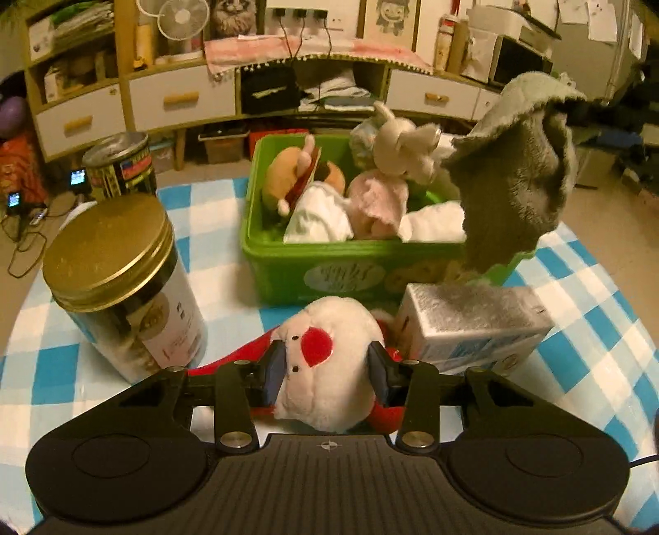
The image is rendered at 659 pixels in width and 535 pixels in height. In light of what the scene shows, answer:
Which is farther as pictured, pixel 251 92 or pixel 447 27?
pixel 447 27

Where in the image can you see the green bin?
[330,268]

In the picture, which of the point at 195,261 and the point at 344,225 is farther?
the point at 195,261

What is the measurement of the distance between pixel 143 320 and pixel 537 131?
214mm

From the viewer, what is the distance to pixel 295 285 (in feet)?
0.73

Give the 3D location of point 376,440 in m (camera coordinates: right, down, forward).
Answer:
(0.011, 0.036, 0.061)

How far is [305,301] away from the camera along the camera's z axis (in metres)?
0.24

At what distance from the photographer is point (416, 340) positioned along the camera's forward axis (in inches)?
6.52

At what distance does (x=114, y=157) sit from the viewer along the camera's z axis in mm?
153

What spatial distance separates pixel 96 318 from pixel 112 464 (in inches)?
4.20

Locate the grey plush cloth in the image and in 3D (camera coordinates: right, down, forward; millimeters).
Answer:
[511,177], at (86, -47, 121)

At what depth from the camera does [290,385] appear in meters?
0.14

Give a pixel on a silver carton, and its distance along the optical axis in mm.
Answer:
(474, 325), 160 mm

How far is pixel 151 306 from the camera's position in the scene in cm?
14.0

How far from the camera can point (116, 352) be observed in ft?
0.48

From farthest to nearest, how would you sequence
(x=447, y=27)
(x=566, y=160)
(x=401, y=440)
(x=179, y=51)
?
1. (x=447, y=27)
2. (x=179, y=51)
3. (x=566, y=160)
4. (x=401, y=440)

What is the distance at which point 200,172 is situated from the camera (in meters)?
1.00

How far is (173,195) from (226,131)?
75.3 cm

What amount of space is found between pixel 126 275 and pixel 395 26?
4.818 ft

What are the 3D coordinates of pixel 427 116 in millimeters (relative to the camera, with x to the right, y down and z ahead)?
(412, -670, 1106)

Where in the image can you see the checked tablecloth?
[54,366]

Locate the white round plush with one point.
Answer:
(330, 358)
